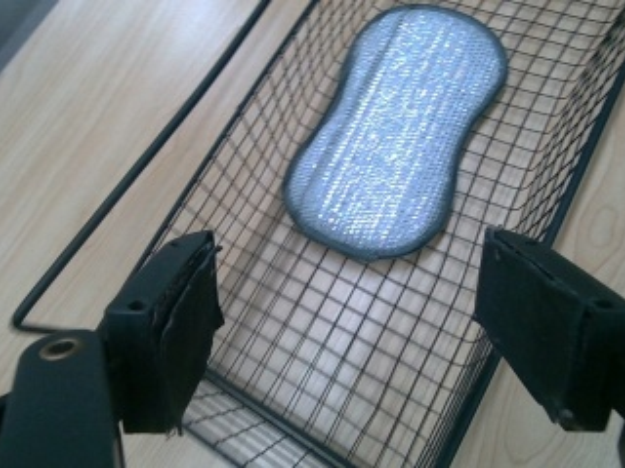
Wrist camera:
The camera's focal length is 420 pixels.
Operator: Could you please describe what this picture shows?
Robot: A shiny, silvery-blue sponge with a dark edge lies in a black wire mesh basket on a light wooden surface, with dark gripper fingers in the foreground.
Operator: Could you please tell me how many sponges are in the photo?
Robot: There is one sponge.
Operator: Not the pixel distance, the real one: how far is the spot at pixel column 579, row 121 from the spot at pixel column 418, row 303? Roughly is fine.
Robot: 127 mm
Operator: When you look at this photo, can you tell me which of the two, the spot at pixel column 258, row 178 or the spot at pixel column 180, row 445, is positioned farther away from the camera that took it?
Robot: the spot at pixel column 258, row 178
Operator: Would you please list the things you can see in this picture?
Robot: A sponge, a wire basket, a wooden surface and gripper fingers.
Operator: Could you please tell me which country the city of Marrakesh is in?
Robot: Marrakesh is in Morocco.
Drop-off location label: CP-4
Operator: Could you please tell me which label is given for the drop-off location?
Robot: CP-4
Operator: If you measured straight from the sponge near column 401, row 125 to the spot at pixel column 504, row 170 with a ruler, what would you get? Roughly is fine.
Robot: 65 mm
